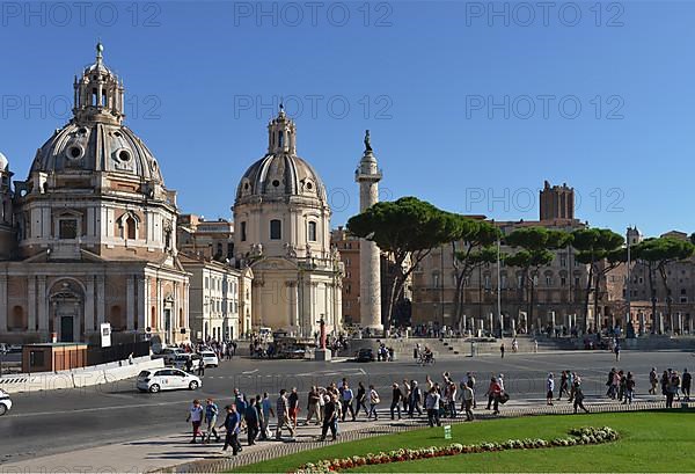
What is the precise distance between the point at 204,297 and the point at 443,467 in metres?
62.4

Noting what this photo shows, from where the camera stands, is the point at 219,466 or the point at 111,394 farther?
the point at 111,394

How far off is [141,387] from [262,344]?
126 ft

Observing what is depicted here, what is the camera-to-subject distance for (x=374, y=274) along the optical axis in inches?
2798

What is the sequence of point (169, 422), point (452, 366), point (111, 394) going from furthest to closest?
point (452, 366)
point (111, 394)
point (169, 422)

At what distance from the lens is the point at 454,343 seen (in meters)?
66.7

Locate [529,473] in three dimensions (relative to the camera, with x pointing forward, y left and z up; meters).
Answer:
(17.17, -3.43, -4.44)

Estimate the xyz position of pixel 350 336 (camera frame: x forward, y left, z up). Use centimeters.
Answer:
(7900, -25, -861)

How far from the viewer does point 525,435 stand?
72.0 ft

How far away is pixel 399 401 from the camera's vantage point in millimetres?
28188

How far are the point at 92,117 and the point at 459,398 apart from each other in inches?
2093

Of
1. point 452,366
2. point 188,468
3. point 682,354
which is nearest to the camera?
point 188,468

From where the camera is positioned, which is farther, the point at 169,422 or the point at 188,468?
the point at 169,422

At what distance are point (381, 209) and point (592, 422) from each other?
4506cm

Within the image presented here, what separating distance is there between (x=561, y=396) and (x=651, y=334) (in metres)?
50.4

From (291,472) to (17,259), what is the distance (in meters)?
60.0

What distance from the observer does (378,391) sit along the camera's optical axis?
36062 mm

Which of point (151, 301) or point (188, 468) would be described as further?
point (151, 301)

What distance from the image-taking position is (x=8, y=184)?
74812 millimetres

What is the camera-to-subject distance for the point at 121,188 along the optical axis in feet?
238

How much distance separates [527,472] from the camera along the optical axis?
17344 millimetres

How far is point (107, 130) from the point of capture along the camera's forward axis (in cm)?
7400

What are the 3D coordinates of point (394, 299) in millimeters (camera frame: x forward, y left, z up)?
(70312, -3611, -4814)
